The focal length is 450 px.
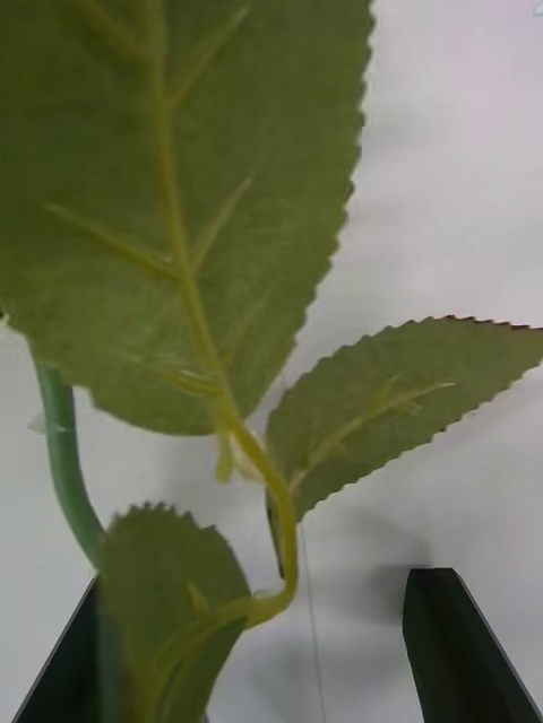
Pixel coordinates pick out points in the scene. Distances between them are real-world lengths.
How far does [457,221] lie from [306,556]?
3.24 inches

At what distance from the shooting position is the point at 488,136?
90mm

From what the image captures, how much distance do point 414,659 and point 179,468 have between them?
7.0cm

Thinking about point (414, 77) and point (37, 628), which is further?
point (37, 628)

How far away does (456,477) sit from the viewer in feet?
0.324

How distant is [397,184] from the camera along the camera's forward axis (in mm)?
93

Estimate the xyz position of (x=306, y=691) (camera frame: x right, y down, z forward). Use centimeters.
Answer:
(1.0, 8.1, 10.8)

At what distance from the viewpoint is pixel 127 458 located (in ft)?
0.348

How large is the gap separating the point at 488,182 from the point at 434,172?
11 mm

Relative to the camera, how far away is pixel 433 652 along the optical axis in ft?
0.303

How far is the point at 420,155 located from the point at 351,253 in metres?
0.024

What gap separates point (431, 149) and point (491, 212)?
18 mm

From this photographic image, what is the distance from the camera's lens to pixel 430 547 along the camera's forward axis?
10.1 centimetres

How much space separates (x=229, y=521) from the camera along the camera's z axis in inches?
4.17

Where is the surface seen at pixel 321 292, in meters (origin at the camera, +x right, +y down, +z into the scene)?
(0.012, -0.016, 0.097)

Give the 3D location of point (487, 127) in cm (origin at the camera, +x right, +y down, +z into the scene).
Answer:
(4.5, -4.9, 9.0)

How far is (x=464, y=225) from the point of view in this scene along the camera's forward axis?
0.304 ft

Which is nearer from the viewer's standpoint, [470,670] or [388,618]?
[470,670]

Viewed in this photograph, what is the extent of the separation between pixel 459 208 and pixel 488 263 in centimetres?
1.3

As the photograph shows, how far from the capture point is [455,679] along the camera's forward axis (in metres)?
0.084

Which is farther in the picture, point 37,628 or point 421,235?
point 37,628
